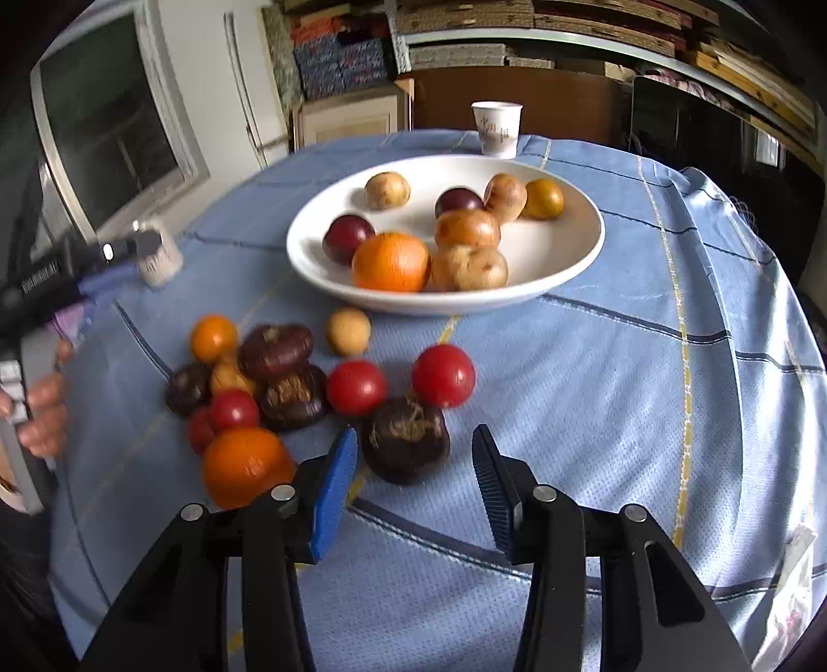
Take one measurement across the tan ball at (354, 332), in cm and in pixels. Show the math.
True size ≈ 2.6 cm
Edges: (326, 332), (371, 332)
Size in the image = 371 - 326 = 45 px
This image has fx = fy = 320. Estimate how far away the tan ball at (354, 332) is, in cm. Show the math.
Depth = focal length * true size / size in the image = 320 * 2.6 / 45 = 18.5 cm
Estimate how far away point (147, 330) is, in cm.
26.0
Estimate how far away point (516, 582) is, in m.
0.10
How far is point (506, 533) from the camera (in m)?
0.07
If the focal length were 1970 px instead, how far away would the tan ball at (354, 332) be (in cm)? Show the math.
Depth = focal length * true size / size in the image = 1970 * 2.6 / 45 = 113.8 cm
